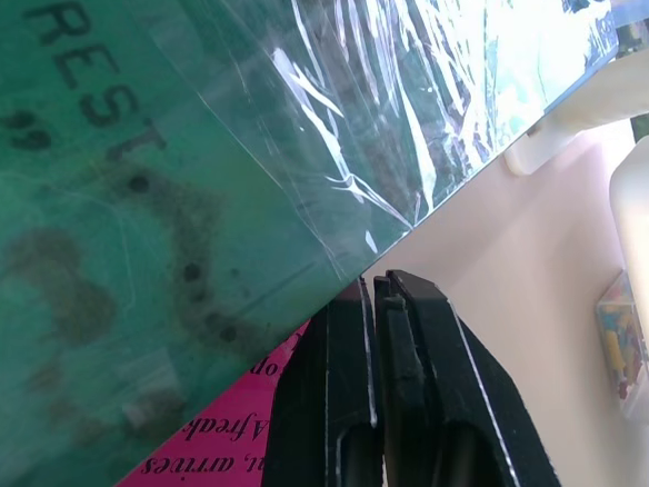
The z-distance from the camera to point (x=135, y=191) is 6 centimetres.
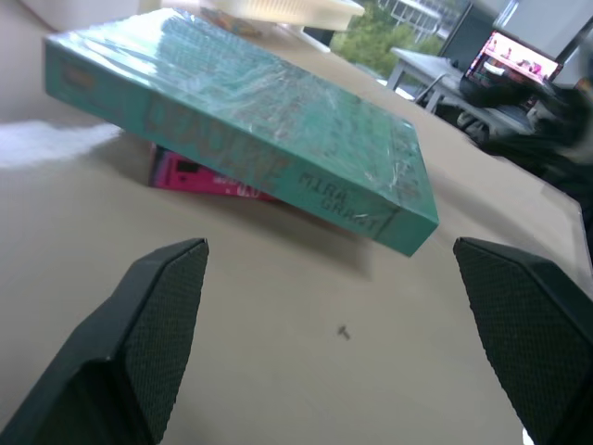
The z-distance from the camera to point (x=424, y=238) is 22 centimetres.
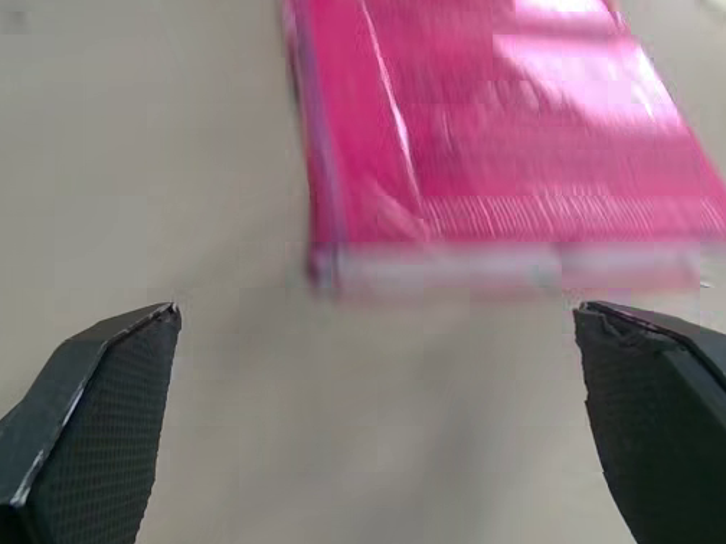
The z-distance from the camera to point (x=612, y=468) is 9 centimetres.
